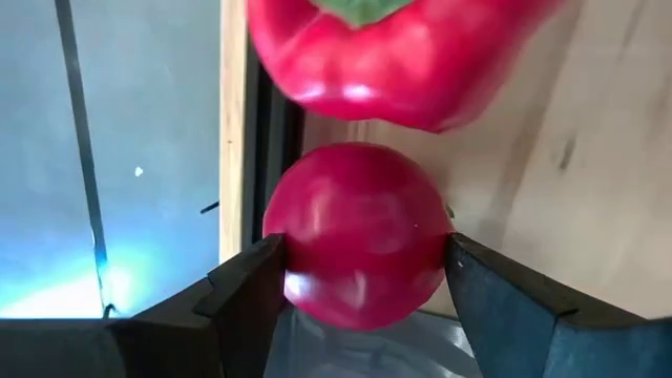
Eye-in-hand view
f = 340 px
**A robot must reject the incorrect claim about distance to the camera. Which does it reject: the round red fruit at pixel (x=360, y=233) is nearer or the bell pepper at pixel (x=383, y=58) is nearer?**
The round red fruit is nearer

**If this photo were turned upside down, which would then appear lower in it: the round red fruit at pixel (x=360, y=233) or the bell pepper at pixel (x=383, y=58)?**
The bell pepper

